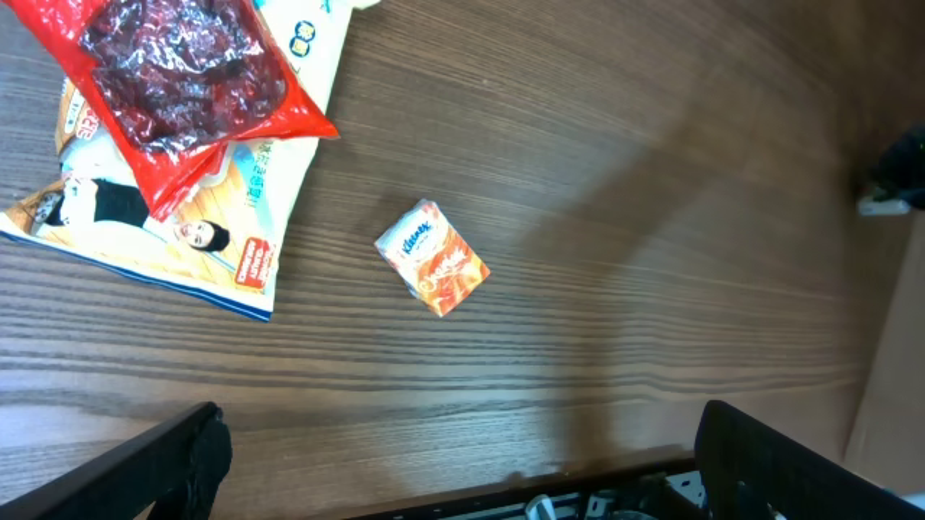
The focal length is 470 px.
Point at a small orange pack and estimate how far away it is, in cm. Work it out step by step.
Position in the image: (422, 246)
Opposite edges: (400, 220), (464, 298)
Size in the image = √((464 - 400)² + (298 - 220)²) = 101 px
Real size ≈ 7.4 cm
Depth = focal length · real size / size in the image = 470 · 7.4 / 101 = 34.4 cm
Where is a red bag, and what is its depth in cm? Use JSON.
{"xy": [175, 65], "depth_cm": 22.2}
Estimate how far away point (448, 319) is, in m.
0.380
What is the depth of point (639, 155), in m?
0.442
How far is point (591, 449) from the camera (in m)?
0.486
